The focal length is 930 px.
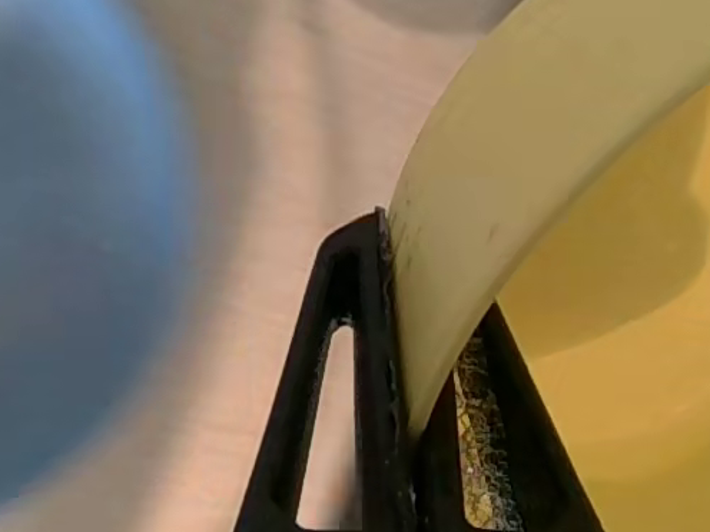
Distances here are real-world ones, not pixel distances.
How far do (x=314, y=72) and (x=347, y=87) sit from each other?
1.2cm

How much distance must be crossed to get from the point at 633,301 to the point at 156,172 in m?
0.155

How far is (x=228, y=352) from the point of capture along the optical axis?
31.6cm

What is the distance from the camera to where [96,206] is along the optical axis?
28.2 cm

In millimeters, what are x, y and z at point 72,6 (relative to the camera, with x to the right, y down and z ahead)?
(-78, -72, 253)

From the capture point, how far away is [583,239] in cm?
16.4

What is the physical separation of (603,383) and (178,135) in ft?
0.532

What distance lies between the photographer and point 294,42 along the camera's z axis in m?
0.292

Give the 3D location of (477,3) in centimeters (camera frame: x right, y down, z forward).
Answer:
(4.0, -8.5, 30.8)

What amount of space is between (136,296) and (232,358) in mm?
44

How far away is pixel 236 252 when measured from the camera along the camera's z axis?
1.007 ft

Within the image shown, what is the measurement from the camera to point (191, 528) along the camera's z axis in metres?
0.331

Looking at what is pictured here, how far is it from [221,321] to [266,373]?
0.026 meters

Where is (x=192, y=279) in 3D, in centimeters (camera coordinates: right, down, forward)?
(-5.4, 0.5, 30.5)

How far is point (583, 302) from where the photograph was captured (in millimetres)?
169

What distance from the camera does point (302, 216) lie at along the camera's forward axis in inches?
12.24

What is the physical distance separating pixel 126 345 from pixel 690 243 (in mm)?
186

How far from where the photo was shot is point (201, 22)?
281mm
